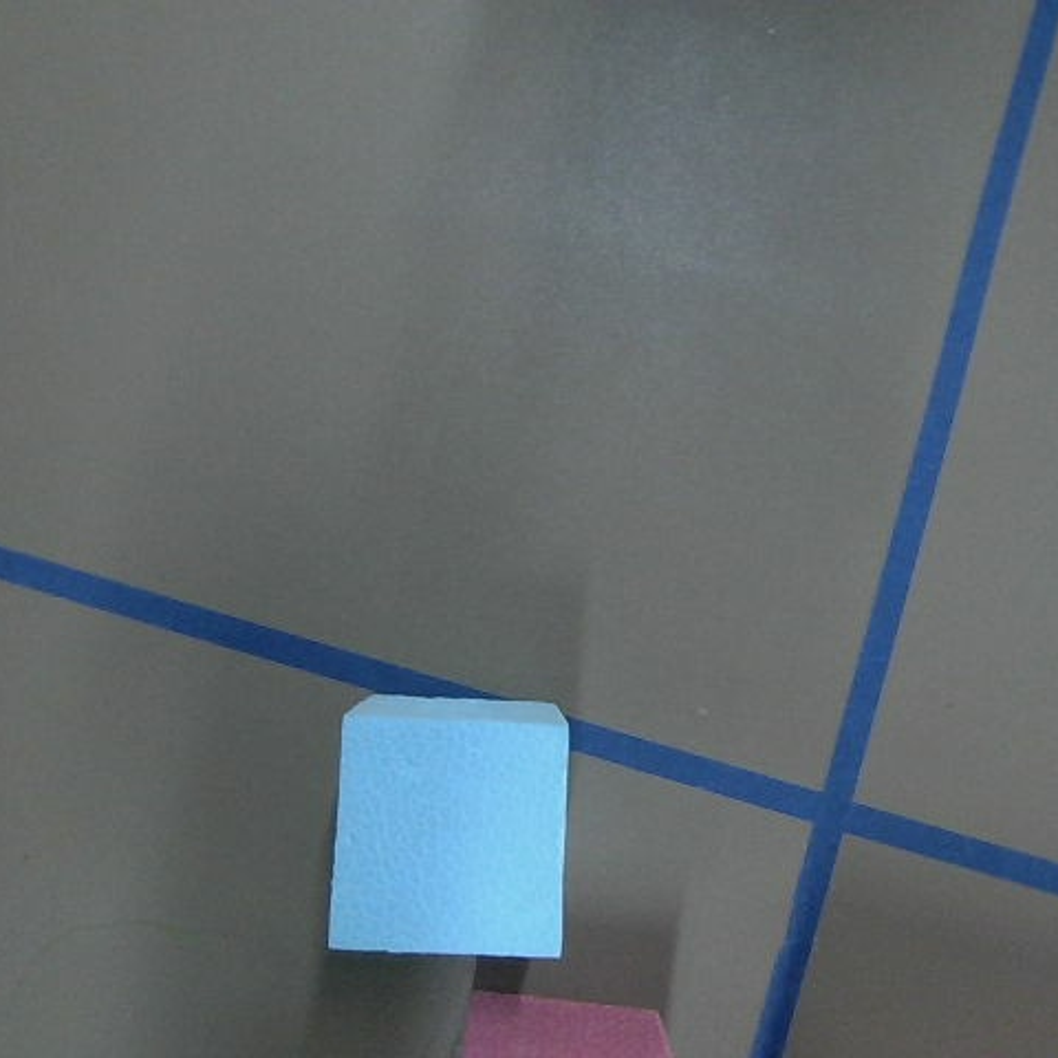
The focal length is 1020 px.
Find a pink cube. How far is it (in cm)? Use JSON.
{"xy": [512, 1026], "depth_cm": 29.6}
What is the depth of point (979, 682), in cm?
33.3
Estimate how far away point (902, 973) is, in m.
0.326
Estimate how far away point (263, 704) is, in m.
0.321
